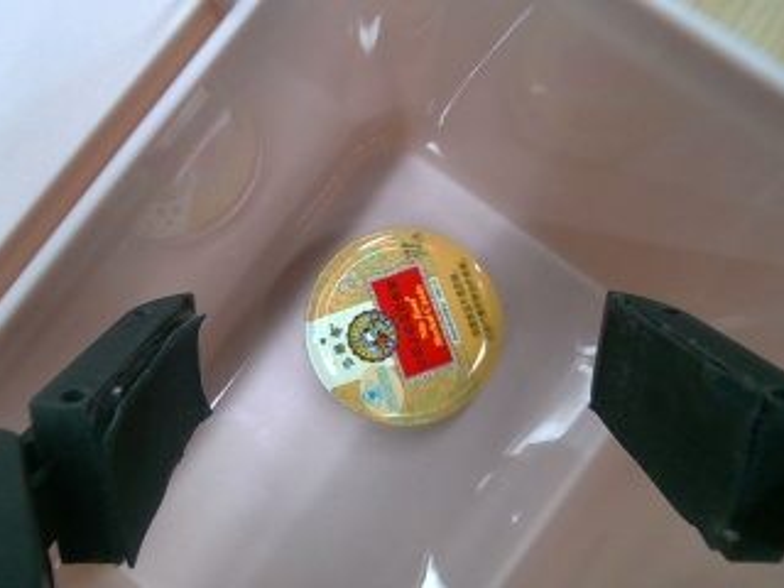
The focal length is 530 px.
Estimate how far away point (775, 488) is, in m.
0.07
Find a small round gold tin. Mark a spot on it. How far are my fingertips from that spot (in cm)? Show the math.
Where the fingertips would meet: pixel (388, 329), depth ≈ 11.4 cm
Small round gold tin: pixel (403, 327), depth ≈ 18.5 cm
Ahead = object depth − fingertip depth = 18.5 − 11.4 = 7.1 cm
Right of the fingertips ≈ 1.1 cm
Down from the fingertips ≈ 0.4 cm
Distance = √(ahead² + right² + down²) = √(7.1² + 1.1² + 0.4²) = 7.2 cm
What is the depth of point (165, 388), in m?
0.08
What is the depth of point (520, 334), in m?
0.21
